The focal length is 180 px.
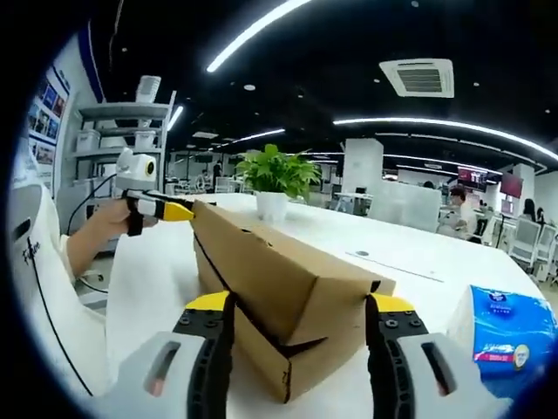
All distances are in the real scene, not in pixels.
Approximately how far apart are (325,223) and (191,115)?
178.74 inches

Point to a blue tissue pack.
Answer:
(505, 336)

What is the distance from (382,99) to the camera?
2.463 metres

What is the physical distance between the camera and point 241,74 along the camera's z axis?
2235 millimetres

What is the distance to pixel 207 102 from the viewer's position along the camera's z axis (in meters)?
3.090

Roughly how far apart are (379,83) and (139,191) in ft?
9.952

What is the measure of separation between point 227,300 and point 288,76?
10.176 ft

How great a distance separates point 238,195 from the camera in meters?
1.693

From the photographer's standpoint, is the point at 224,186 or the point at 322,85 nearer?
the point at 322,85

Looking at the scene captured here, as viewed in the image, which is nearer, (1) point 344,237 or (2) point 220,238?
(2) point 220,238

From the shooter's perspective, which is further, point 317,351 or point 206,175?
point 206,175

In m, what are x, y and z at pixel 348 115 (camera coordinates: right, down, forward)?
(1.159, -2.077, 3.431)

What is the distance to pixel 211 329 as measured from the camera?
6.8 centimetres

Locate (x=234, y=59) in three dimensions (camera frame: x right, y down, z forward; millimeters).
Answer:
(-839, -2164, 1826)

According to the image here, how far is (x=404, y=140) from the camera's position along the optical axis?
168.65 inches

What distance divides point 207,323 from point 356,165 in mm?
5363

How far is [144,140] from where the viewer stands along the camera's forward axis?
1.551 metres

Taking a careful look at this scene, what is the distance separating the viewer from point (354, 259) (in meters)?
0.463
